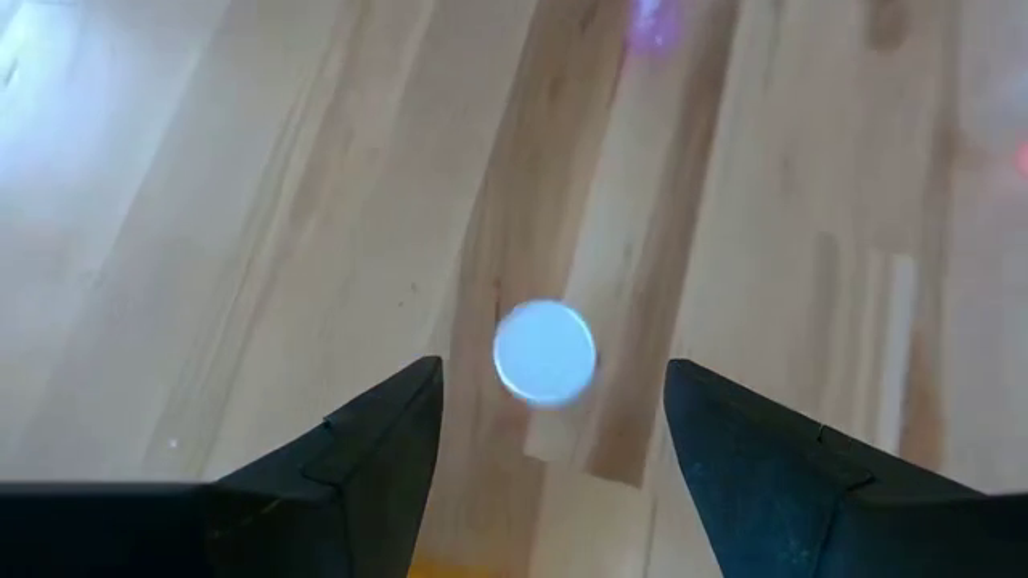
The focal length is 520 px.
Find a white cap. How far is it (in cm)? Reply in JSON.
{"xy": [543, 347], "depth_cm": 13.3}
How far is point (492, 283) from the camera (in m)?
0.20
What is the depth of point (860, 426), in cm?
18.9
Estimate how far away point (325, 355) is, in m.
0.19
